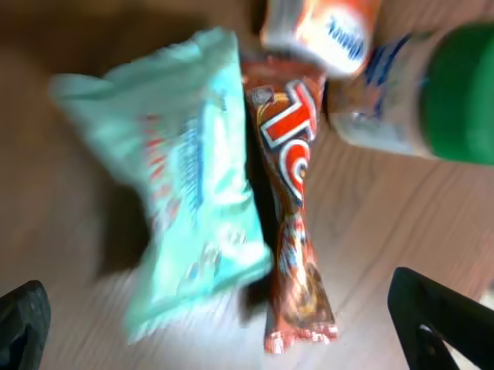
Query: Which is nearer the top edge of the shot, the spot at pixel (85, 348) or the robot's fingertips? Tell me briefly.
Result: The robot's fingertips are closer to the top edge than the spot at pixel (85, 348).
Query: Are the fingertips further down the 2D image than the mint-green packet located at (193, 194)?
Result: Yes.
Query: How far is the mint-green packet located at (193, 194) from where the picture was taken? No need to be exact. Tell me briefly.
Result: Depth: 0.15 metres.
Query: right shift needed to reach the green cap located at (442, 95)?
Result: Yes.
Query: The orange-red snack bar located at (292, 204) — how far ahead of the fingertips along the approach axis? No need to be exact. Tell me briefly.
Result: 0.08 metres forward.
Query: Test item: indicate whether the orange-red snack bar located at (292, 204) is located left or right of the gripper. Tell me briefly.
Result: Right, I think.
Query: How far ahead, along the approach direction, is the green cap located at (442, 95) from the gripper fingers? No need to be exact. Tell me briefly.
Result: Approximately 0.08 metres.
